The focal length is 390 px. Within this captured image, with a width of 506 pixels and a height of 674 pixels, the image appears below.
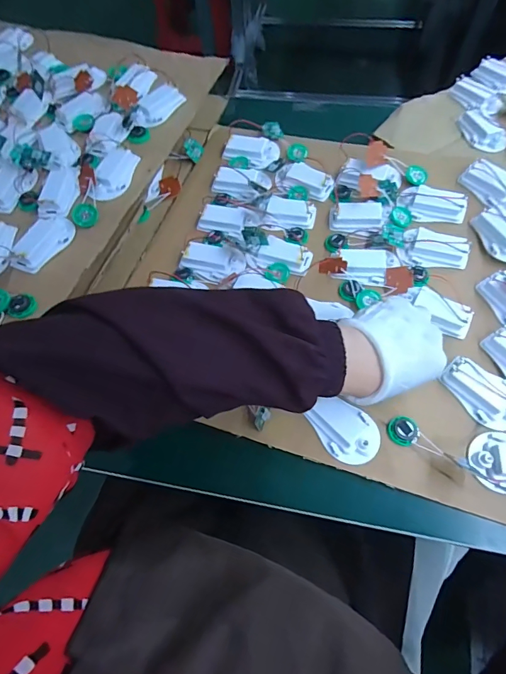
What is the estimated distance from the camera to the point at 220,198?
524 mm

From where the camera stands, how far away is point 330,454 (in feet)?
1.217

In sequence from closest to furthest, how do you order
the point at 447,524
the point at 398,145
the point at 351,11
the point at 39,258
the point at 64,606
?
the point at 64,606 < the point at 447,524 < the point at 39,258 < the point at 398,145 < the point at 351,11

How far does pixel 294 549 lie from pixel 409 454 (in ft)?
0.567

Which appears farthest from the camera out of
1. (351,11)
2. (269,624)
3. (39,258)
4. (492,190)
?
(351,11)

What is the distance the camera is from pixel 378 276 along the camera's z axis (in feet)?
1.490

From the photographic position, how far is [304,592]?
0.857 feet

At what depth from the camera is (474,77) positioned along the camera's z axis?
0.598 m

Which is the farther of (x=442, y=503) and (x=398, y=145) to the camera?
(x=398, y=145)

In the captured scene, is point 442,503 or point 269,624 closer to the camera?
point 269,624

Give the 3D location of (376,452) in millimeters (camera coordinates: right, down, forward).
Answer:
(117, 109, 371)

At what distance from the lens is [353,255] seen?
1.512 feet

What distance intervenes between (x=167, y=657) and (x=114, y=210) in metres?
0.433

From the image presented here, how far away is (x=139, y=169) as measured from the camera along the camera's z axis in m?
0.487

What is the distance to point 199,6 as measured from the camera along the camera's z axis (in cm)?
115.3

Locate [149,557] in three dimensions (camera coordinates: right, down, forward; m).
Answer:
(-0.065, 0.138, 0.246)

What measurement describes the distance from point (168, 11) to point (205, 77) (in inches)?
54.75

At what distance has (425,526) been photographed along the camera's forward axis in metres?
0.352

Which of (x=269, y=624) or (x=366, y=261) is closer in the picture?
(x=269, y=624)

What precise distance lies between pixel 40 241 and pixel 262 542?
16.09 inches

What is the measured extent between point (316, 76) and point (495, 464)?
76.11 inches

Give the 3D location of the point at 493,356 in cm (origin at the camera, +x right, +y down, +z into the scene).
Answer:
(24.5, 2.0, 40.2)

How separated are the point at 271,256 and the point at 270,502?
0.885ft
